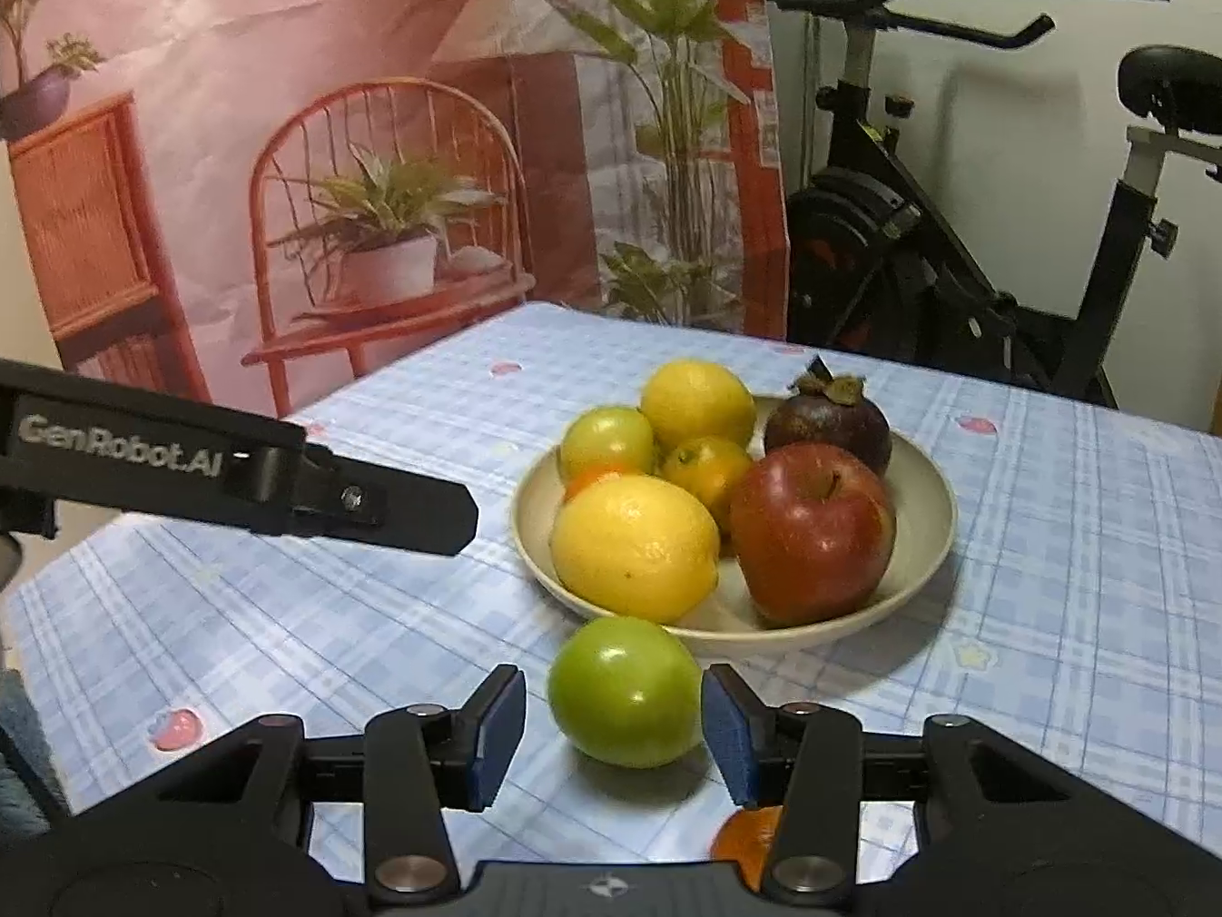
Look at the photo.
For the red apple at (813, 521), the width is 57 mm.
The cream plate lies at roughly 266 mm from the camera.
Between the green apple at (621, 681) and the red apple at (813, 521), the distance is 84 mm.
